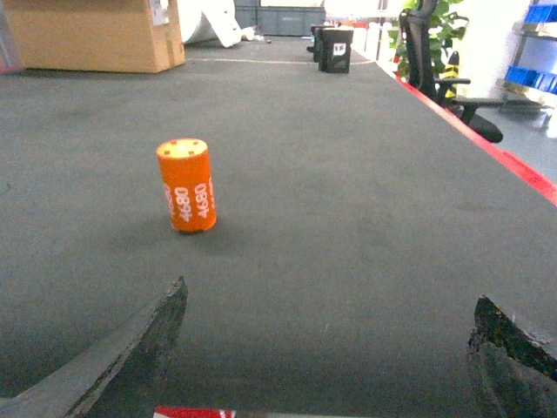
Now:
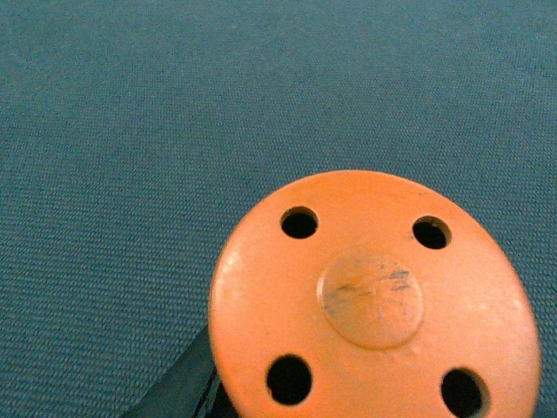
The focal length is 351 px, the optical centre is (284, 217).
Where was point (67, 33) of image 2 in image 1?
[103, 147]
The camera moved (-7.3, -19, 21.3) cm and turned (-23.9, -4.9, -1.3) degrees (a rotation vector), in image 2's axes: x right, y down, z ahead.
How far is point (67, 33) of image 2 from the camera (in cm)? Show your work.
Same point in image 1: (103, 147)
Lens distortion: small
With the camera's turn undone = (103, 147) rotated by (23.9, 4.9, 1.3) degrees = (113, -28)
Disparity in y = -28 - 33 = -61 px
Pixels from centre = -28 - 217 = -245 px
Depth = (focal length · move down - pixels from centre · move ahead) / disparity = (351 · (-19) - (-245) · 21.3) / (-61) = (-6669 - (-5218.5)) / (-61) = -1450.5 / (-61) = 23.8 cm
